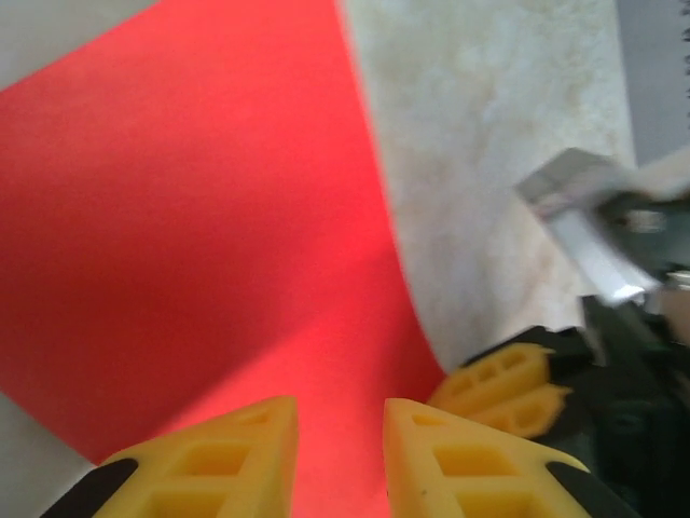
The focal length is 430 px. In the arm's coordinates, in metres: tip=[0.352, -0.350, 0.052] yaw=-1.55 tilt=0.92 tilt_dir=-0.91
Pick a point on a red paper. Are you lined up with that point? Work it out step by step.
Red paper: at (199, 267)
Where the gripper would land, going straight down: (249, 388)
Error right in the image ≈ -0.015 m
Error up in the image ≈ 0.033 m
Image right, in the arm's axes = (cos(yaw), sin(yaw)) = (cos(-1.55), sin(-1.55)) = (0.021, -1.000)
Image up, in the arm's axes = (-sin(yaw), cos(yaw)) = (1.000, 0.021)
Move = error right × image right + error up × image up = -0.015 × (0.021, -1.000) + 0.033 × (1.000, 0.021) = (0.033, 0.016) m
Target = tip + move = (0.352, -0.350) + (0.033, 0.016) = (0.385, -0.334) m
Length of the move = √(0.033² + 0.016²) = 0.037 m
Lined up (within 0.02 m)? 0.037 ≥ 0.02, so no
